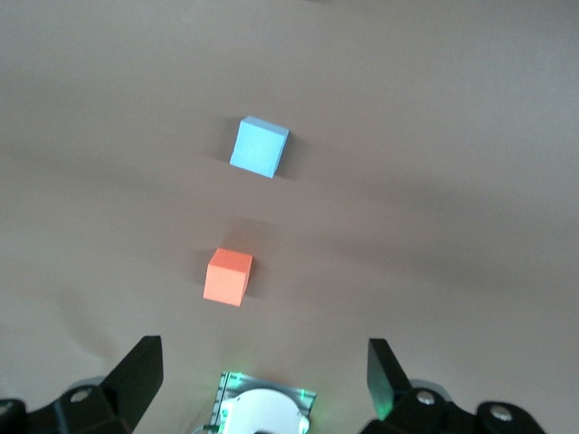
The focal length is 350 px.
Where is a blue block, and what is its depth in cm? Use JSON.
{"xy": [260, 142], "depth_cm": 46.0}
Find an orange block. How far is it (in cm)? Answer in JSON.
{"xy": [228, 270], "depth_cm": 54.0}
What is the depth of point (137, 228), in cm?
58.6
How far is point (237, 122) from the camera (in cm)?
51.0
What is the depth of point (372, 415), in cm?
71.3
